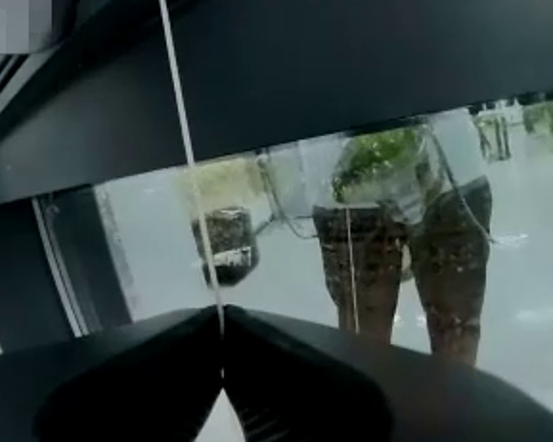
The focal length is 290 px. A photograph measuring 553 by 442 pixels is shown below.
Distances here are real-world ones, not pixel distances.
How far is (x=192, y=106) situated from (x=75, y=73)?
0.092 m

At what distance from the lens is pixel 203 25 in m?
0.090

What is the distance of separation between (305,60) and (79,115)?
135mm

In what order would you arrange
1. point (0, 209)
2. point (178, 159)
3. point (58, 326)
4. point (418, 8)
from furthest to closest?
1. point (58, 326)
2. point (0, 209)
3. point (178, 159)
4. point (418, 8)

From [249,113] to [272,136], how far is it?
0.039 feet

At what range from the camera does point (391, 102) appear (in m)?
0.080

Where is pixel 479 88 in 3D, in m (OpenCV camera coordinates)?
(0.059, -0.034, 0.070)

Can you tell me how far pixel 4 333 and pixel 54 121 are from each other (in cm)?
40.2

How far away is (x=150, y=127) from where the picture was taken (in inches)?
4.66

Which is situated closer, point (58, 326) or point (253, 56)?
point (253, 56)

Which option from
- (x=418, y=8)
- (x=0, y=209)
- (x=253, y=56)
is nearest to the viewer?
(x=418, y=8)

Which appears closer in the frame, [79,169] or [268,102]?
[268,102]

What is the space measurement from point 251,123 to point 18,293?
47.6 centimetres

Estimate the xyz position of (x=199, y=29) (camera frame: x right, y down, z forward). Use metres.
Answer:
(-0.027, -0.072, 0.091)

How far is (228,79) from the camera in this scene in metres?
0.095

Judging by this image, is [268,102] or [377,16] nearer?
[377,16]

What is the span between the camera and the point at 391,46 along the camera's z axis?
7.4cm

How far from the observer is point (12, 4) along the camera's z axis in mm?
55

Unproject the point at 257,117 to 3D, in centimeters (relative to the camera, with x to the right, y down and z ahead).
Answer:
(-0.6, -3.6, 9.7)

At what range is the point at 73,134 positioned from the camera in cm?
14.3

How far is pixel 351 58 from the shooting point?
79mm

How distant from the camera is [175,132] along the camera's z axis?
11.4 cm
